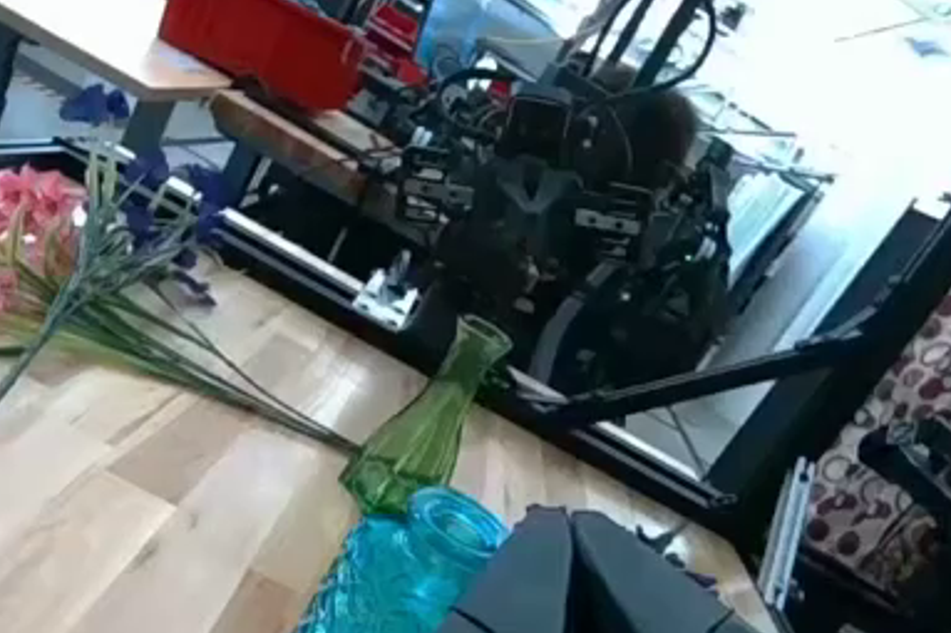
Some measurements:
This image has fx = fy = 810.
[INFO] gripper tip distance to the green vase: 38cm
